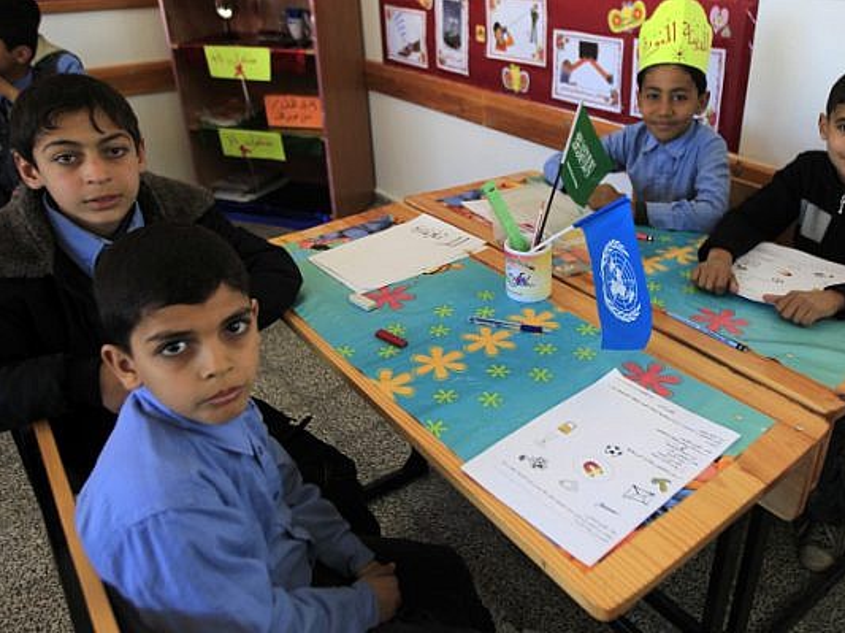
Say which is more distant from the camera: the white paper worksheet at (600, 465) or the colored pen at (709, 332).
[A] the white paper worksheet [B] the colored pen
[B] the colored pen
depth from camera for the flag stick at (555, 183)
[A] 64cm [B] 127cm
[B] 127cm
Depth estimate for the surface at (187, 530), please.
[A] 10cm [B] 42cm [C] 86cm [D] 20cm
[C] 86cm
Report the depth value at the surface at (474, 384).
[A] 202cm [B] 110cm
[B] 110cm
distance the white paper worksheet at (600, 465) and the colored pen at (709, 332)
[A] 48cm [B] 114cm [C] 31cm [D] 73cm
[C] 31cm
